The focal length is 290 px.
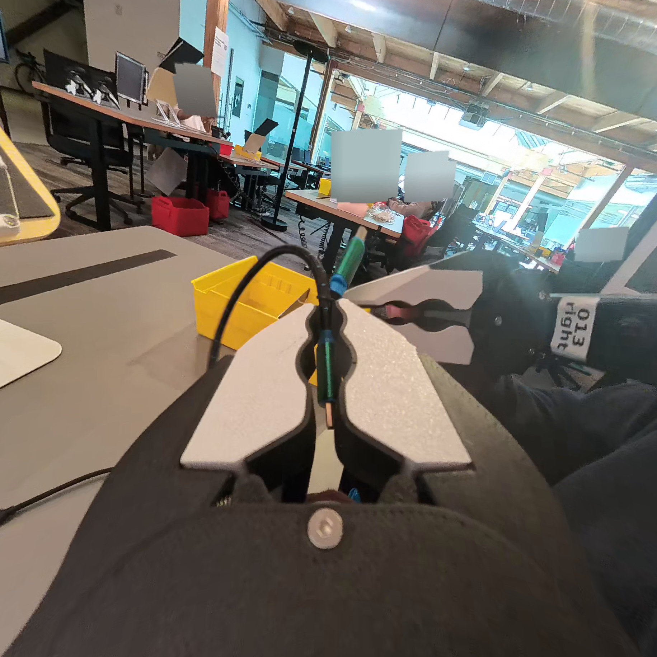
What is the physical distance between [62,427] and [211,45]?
4957 mm

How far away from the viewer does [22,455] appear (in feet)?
0.943

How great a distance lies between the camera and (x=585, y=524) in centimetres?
23.6

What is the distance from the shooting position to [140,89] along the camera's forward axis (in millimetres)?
2716

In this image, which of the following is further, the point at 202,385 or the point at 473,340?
the point at 473,340

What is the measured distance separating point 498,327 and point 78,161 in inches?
130.30

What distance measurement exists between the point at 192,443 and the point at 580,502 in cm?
33.8

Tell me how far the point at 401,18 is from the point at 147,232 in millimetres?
4166

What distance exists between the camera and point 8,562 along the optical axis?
225mm

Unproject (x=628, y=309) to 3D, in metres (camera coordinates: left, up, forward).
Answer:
(-0.157, 0.010, 0.152)

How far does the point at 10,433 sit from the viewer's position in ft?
0.985

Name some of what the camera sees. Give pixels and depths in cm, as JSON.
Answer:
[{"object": "yellow plastic bin", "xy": [243, 311], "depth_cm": 46.1}]

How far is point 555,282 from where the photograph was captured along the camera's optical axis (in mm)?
2396

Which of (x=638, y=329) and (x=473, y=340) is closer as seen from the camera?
(x=638, y=329)

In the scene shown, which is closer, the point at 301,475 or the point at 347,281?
the point at 347,281

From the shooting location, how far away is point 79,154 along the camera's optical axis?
2.165 m

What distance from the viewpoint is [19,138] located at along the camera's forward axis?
3.807 meters

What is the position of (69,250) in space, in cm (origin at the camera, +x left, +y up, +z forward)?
(56.4, 16.9, 62.6)
